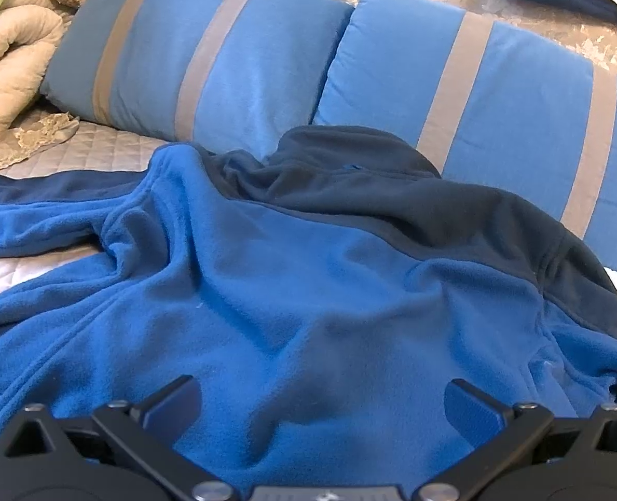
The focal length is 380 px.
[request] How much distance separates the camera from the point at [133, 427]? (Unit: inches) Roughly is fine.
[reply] 3 inches
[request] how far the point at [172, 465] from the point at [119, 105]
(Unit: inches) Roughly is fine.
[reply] 28 inches
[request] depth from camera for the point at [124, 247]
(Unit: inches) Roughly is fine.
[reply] 11 inches
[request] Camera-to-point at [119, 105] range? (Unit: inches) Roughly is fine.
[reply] 24 inches
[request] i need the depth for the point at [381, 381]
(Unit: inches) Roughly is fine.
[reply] 8 inches
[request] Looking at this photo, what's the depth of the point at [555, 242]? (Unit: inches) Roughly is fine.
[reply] 13 inches
